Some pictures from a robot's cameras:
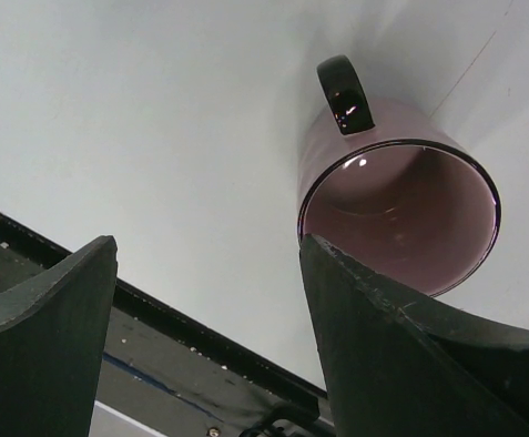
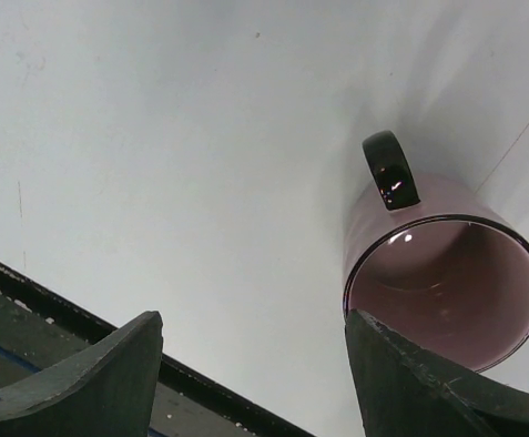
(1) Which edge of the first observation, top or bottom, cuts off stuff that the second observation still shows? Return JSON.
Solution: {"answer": "top"}
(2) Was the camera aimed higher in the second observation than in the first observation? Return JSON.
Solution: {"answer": "yes"}
